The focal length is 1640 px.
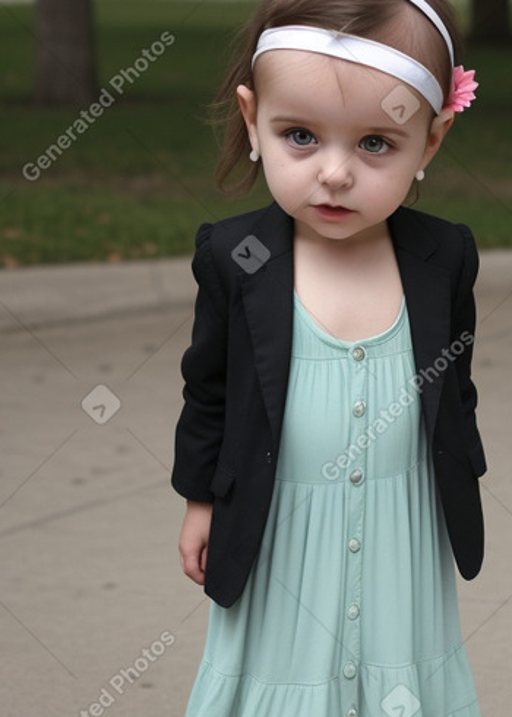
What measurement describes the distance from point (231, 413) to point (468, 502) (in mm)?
463

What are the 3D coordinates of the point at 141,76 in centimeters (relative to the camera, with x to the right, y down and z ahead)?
(-134, -329, 1925)

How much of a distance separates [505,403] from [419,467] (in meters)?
3.48

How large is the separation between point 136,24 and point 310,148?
2549 centimetres

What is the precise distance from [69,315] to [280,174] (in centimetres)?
499

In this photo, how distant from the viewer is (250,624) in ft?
9.62

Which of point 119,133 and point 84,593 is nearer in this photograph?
point 84,593

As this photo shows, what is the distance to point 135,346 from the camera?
721cm

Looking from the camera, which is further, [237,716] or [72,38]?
[72,38]

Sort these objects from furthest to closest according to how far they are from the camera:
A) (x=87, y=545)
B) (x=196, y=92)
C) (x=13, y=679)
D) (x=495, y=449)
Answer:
(x=196, y=92)
(x=495, y=449)
(x=87, y=545)
(x=13, y=679)

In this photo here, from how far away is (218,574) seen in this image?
2.87 meters

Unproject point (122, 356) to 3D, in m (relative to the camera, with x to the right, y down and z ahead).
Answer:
(-0.57, -0.01, 7.00)

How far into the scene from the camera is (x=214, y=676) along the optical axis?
2.95 metres

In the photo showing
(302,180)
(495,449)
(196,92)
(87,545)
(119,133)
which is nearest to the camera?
(302,180)

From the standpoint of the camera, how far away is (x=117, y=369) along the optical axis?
676cm

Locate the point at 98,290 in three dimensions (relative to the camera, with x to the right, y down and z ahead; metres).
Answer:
(-0.75, -0.32, 7.80)

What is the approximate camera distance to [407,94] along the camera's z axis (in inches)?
107

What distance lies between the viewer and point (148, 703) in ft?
12.5

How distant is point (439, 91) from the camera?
2.76 meters

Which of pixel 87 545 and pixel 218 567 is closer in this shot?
pixel 218 567

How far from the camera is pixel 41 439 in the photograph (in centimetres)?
582

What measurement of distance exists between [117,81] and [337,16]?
15535 millimetres

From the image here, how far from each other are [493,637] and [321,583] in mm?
1430
